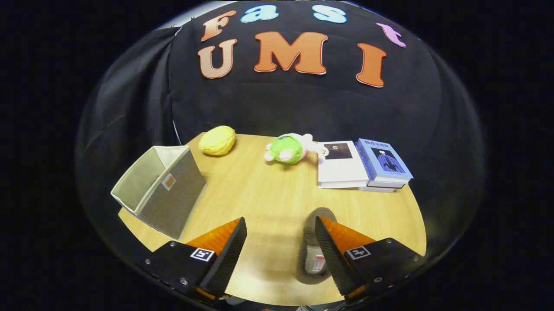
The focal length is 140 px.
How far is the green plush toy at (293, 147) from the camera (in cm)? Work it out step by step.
Real size ~ 18.4 cm
Opposite edges: (264, 155), (313, 142)
Size in the image = sqrt((313 - 264)**2 + (155 - 142)**2) = 51 px
Distance = focal length * real size / size in the image = 140 * 18.4 / 51 = 50.5 cm
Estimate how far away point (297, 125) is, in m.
0.726
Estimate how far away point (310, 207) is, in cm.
38.0
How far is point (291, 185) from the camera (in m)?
0.450
